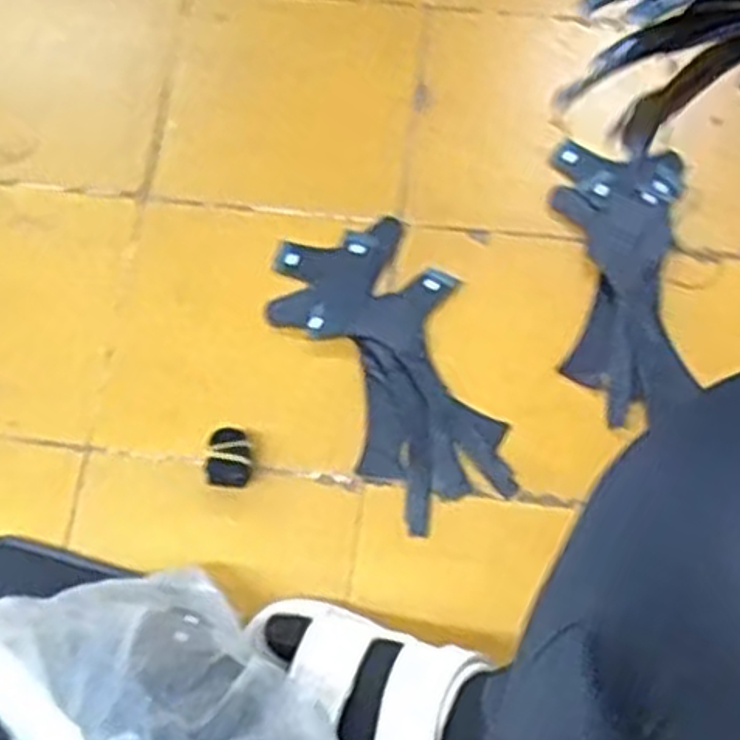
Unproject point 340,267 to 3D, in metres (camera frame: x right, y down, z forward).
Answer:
(-0.022, -0.076, 0.782)

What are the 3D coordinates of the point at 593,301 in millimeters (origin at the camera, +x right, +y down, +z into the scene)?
(163, -50, 762)

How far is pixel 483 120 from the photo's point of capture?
0.819 m

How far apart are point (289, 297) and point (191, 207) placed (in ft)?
0.349

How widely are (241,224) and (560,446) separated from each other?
0.950 feet

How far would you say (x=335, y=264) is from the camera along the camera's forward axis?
783 millimetres

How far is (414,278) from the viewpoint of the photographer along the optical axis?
2.538 ft

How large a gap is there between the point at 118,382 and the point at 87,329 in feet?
0.156

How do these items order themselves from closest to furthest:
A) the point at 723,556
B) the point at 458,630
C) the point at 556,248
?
the point at 723,556
the point at 458,630
the point at 556,248

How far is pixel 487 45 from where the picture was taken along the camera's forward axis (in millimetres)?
836

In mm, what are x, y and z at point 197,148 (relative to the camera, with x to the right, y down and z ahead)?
(-132, -170, 809)

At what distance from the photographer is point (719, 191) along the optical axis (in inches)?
30.77

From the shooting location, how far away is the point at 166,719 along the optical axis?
521mm

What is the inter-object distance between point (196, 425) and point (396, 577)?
7.08 inches

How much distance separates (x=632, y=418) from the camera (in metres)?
0.737

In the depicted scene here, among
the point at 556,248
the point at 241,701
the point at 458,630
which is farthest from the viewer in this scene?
the point at 556,248

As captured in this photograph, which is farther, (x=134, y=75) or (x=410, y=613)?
(x=134, y=75)

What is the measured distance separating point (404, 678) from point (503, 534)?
13.5cm

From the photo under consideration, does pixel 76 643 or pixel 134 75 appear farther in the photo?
pixel 134 75

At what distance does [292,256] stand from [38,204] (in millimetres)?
201

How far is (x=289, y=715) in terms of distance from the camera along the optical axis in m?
0.580

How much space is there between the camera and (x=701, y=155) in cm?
78.8
